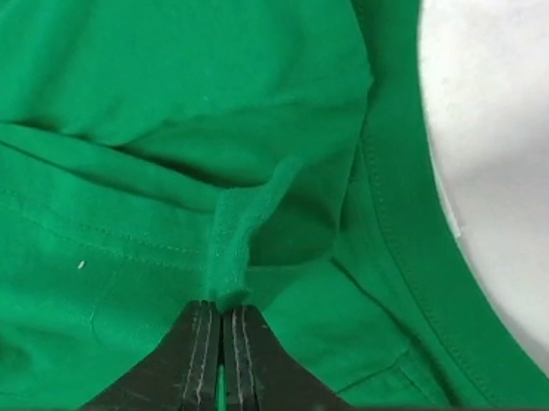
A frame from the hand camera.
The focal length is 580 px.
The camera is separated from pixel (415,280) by 195mm.
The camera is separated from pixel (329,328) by 209mm.
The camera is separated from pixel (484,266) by 193mm.
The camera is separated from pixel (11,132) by 209mm.
